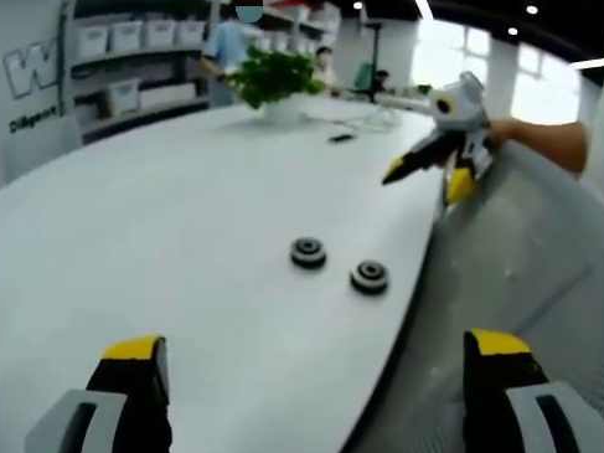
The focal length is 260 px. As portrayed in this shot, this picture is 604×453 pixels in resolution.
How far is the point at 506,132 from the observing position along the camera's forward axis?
0.959 feet

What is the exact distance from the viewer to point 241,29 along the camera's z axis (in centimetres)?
144.2

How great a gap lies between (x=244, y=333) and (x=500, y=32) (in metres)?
5.859

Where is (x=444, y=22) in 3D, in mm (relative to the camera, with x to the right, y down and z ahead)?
(2716, -3880, 3369)

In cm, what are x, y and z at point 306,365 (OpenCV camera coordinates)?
(0.3, 11.7, 20.0)

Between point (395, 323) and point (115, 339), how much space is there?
27.6cm

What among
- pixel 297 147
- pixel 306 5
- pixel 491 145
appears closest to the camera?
pixel 491 145

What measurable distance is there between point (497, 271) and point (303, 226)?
26.0cm

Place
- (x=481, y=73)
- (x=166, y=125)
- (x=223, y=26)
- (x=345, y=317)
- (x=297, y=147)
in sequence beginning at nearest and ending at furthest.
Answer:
(x=345, y=317) < (x=297, y=147) < (x=166, y=125) < (x=223, y=26) < (x=481, y=73)

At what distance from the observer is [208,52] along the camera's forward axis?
1.444 meters

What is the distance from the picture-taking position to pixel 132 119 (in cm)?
212.2

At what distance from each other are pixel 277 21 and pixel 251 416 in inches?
156.15

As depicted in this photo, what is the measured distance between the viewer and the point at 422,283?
1.018ft

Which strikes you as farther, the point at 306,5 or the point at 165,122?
the point at 306,5

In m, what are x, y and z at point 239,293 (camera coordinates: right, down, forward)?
(-0.065, 0.070, 0.265)

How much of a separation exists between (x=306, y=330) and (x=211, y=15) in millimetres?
2753

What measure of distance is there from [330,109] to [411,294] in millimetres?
1308

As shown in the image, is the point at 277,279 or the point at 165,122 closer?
the point at 277,279

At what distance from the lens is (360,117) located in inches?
47.97

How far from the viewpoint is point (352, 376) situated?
191mm

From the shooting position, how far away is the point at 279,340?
22.0 centimetres

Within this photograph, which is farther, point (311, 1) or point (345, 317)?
point (311, 1)

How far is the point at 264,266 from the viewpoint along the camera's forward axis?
30.3cm
